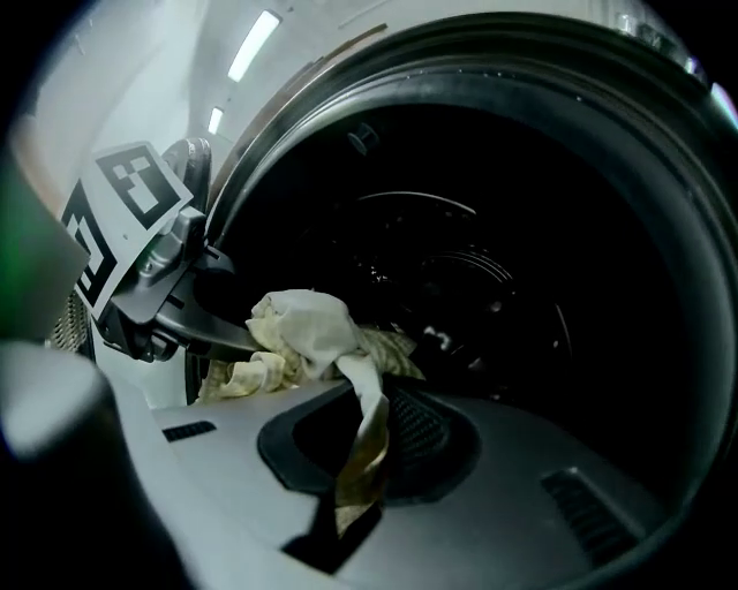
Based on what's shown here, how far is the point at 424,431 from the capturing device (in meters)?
0.07
